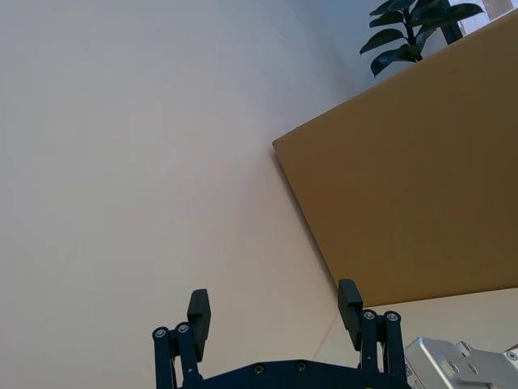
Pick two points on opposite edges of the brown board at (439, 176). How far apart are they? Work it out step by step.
True size ≈ 51.9 cm
Edge pixels: (393, 77), (493, 289)
Apparent size = √((493 - 393)² + (289 - 77)²) = 234 px
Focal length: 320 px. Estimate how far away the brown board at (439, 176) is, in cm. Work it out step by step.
Distance = focal length · true size / apparent size = 320 · 51.9 / 234 = 71.0 cm
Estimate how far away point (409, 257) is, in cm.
76.2
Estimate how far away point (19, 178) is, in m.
0.40
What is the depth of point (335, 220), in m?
0.83
